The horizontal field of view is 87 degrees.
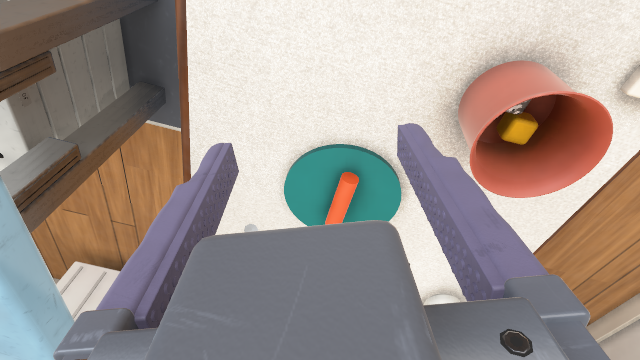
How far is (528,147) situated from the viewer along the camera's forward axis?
1.338 ft

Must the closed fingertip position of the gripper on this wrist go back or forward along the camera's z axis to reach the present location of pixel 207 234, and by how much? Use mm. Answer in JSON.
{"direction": "back", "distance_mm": 46}

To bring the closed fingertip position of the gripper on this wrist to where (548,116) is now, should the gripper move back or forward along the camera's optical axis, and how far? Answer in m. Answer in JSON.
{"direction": "forward", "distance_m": 0.235}

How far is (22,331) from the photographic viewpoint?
1.175ft

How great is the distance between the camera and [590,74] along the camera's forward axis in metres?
0.375

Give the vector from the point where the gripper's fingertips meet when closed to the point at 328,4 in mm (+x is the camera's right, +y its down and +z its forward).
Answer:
(11, -172, 192)

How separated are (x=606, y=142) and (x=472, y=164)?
118 millimetres

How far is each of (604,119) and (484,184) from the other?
0.380ft

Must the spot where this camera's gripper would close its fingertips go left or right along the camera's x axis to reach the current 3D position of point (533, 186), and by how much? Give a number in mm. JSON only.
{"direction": "right", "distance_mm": 235}

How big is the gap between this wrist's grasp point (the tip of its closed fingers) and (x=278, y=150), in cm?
32.7

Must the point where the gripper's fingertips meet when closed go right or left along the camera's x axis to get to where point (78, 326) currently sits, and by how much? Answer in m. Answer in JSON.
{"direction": "left", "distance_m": 0.052}

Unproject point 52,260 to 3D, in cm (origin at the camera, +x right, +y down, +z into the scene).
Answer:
(-171.1, 51.5, 215.2)

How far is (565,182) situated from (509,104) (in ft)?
0.385

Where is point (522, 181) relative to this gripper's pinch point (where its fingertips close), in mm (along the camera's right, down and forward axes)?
(227, 17, 206)

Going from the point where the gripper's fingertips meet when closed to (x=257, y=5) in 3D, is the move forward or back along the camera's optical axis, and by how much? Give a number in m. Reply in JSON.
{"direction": "forward", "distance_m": 0.201}

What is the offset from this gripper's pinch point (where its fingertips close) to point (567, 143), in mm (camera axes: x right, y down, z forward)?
(270, -24, 196)

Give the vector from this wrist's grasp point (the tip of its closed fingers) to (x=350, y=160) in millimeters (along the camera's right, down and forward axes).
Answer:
(45, -12, 305)

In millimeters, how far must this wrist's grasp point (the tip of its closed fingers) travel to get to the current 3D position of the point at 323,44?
260

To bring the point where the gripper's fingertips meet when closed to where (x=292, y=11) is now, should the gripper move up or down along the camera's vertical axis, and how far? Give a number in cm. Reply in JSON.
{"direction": "up", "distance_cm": 16.9}

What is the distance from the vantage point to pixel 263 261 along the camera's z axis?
0.045 m
